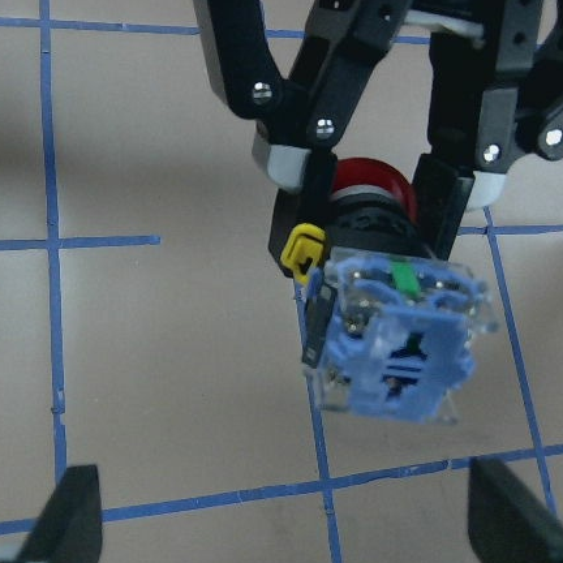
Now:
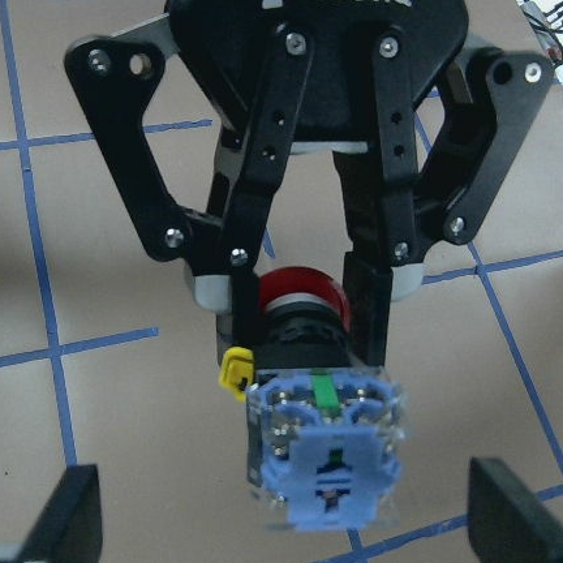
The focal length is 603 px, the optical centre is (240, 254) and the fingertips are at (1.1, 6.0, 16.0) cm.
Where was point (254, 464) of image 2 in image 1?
[313, 344]
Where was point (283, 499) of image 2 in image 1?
[344, 380]
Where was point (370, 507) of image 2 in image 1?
[433, 403]
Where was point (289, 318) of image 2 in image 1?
[362, 207]
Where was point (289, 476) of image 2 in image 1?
[360, 355]
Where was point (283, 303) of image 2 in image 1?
[354, 192]
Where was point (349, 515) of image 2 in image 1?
[410, 407]
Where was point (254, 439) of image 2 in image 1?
[317, 318]
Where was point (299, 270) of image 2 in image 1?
[373, 163]
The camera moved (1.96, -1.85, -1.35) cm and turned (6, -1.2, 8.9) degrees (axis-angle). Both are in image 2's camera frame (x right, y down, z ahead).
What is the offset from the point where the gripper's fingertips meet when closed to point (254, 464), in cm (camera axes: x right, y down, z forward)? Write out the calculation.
Same point in image 1: (313, 344)
Lens distortion: small
Corrected for the turn = (313, 344) rotated by (-6, 1.2, -8.9) degrees = (346, 396)
Shift in x = 346 - 254 = 92 px
Pixels from centre = 346 - 240 = 106 px
Depth = (focal length * move right - pixels from centre * move ahead) / shift = (603 * 1.96 - 106 * (-1.35)) / 92 = (1181.88 - (-143.1)) / 92 = 1324.98 / 92 = 14.4 cm
Right of the camera = (x - centre x) * depth / focal length = (254 - 240) * 14.4 / 603 = 0.3 cm
Down from the camera = (y - centre y) * depth / focal length = (464 - 254) * 14.4 / 603 = 5.0 cm
Offset = (right, down, depth) - fingertips = (0.3, 5.0, 14.4) - (1.1, 6.0, 16.0) = (-0.8, -1.0, -1.6) cm
Between the fingers? maybe
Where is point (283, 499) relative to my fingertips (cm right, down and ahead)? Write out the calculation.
Same point in image 1: (344, 380)
Lens distortion: small
Corrected for the turn = (344, 380) rotated by (-6, 1.2, -8.9) degrees = (384, 429)
Shift in x = 384 - 283 = 101 px
Pixels from centre = 384 - 240 = 144 px
Depth = (focal length * move right - pixels from centre * move ahead) / shift = (603 * 1.96 - 144 * (-1.35)) / 101 = (1181.88 - (-194.4)) / 101 = 1376.28 / 101 = 13.6 cm
Right of the camera = (x - centre x) * depth / focal length = (283 - 240) * 13.6 / 603 = 1.0 cm
Down from the camera = (y - centre y) * depth / focal length = (499 - 254) * 13.6 / 603 = 5.5 cm
Offset = (right, down, depth) - fingertips = (1.0, 5.5, 13.6) - (1.1, 6.0, 16.0) = (-0.1, -0.5, -2.4) cm
Between the fingers? yes
